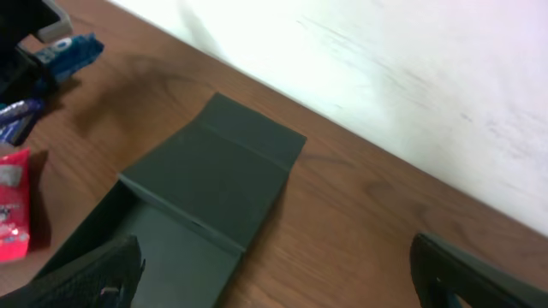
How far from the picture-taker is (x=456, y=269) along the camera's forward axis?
72mm

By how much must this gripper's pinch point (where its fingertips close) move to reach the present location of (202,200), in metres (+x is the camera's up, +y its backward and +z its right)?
(-0.033, -0.295, -0.097)

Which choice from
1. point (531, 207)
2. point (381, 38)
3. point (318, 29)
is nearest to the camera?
point (381, 38)

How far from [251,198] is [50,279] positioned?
1.186 ft

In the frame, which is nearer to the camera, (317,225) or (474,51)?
(474,51)

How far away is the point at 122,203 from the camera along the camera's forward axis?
0.41 metres

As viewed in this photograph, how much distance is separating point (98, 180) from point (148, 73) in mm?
233

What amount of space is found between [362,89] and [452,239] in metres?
0.30

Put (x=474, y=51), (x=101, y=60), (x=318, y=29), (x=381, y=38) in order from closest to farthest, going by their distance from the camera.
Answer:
(x=474, y=51) → (x=381, y=38) → (x=318, y=29) → (x=101, y=60)

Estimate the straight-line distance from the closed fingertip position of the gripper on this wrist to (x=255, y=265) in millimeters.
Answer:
352

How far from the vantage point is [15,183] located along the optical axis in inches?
15.87

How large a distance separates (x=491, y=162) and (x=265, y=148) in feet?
1.24

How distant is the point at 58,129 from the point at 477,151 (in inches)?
27.88

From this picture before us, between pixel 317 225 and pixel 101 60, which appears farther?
pixel 101 60

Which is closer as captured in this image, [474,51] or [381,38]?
[474,51]

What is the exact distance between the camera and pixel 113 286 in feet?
0.27

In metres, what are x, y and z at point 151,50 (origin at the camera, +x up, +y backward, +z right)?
(0.213, -0.578, -0.250)

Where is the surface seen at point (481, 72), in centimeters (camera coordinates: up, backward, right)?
(10.7, -36.5, 27.9)

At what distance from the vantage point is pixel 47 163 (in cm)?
44.8

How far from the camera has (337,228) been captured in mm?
459

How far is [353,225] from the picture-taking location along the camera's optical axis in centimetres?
46.5

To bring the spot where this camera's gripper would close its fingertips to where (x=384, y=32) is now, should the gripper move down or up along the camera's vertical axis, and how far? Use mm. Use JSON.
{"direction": "up", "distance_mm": 205}

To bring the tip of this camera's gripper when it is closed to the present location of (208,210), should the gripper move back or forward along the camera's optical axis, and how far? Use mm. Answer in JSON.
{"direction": "forward", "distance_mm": 287}

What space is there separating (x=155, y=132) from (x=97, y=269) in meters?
0.46

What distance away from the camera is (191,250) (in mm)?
417

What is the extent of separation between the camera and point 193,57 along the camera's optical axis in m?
0.58

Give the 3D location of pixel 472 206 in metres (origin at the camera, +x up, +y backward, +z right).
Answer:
(-0.100, -0.507, 0.370)
